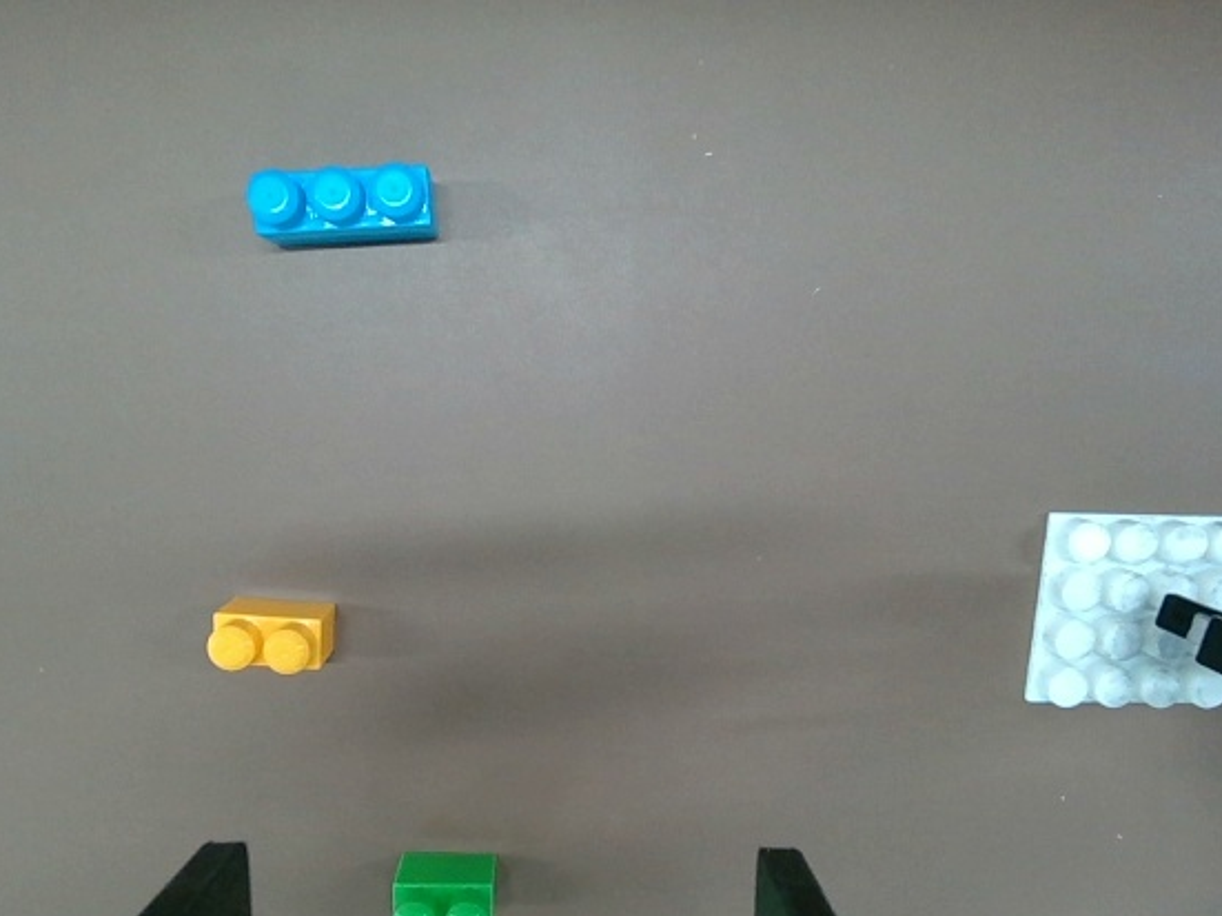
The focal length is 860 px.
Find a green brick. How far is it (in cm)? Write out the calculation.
Position in the image: (446, 897)
Edges: (393, 897), (495, 897)
Apparent span = 495 - 393 = 102 px
True span ≈ 6.3 cm
Depth = focal length × true span / apparent span = 860 × 6.3 / 102 = 53.1 cm
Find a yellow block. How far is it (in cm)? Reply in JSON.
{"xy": [273, 639], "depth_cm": 48.5}
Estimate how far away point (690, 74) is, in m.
0.486
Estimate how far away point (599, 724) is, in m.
0.559
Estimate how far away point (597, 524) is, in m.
0.534
